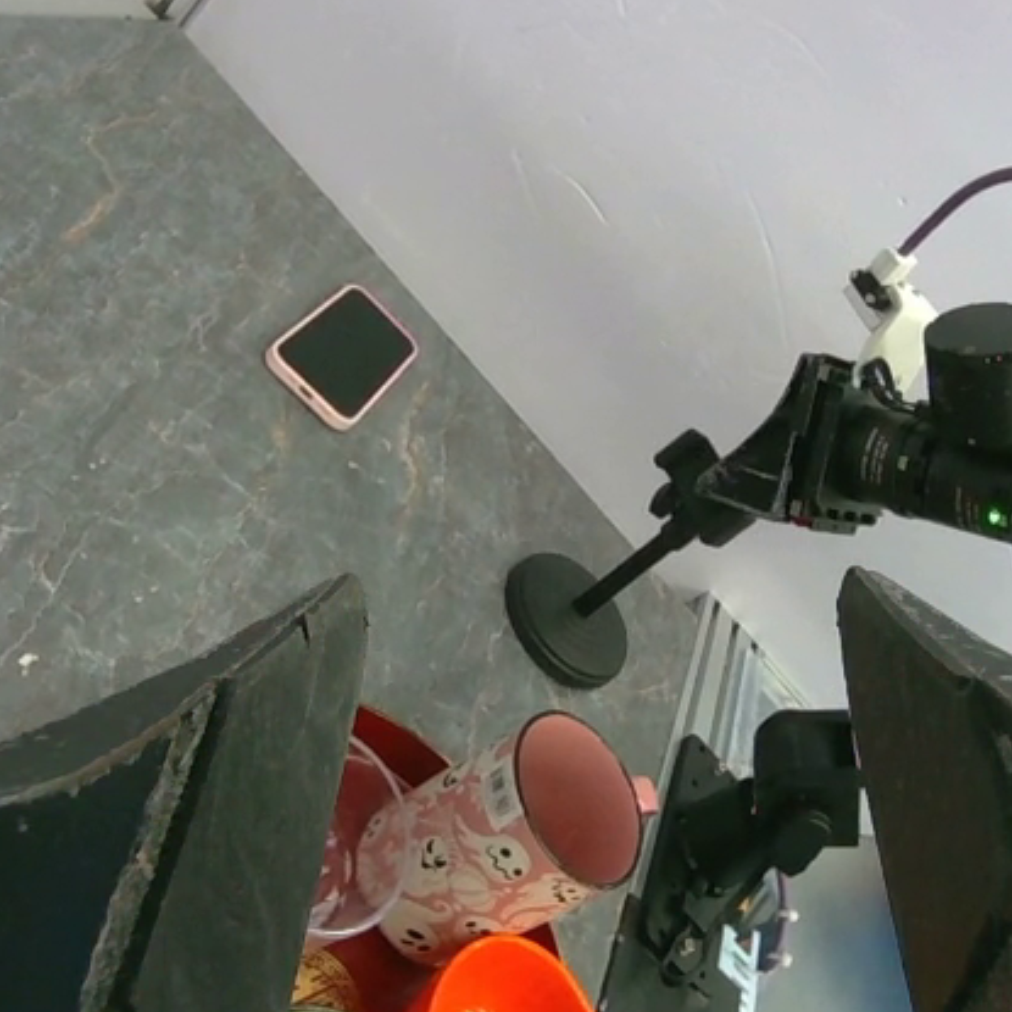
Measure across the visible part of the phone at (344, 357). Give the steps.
Real span ≈ 7.6 cm
Edge pixels: (305, 318), (381, 393)
Apparent span = √((381 − 305)² + (393 − 318)²) = 107 px
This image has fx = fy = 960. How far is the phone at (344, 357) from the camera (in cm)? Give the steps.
Depth = focal length × real span ÷ apparent span = 960 × 7.6 ÷ 107 = 68.2 cm
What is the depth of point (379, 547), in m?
0.626
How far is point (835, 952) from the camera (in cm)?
76.9
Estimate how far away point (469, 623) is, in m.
0.655
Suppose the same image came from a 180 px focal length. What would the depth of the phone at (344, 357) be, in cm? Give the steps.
Depth = focal length × real span ÷ apparent span = 180 × 7.6 ÷ 107 = 12.8 cm
